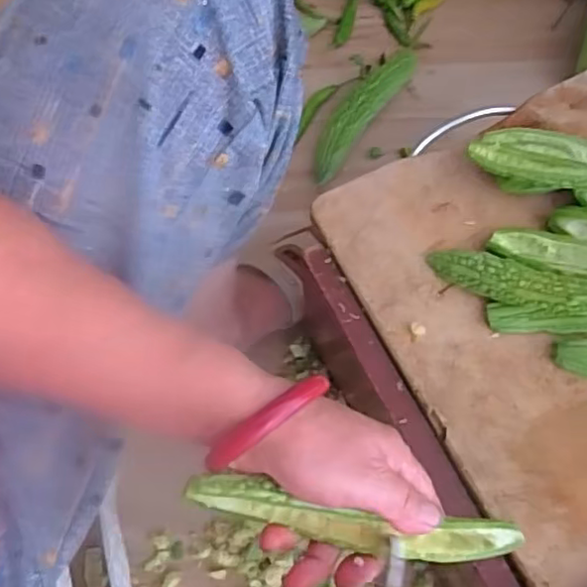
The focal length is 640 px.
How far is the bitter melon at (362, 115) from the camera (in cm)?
80.9
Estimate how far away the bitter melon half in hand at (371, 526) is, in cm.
33.2
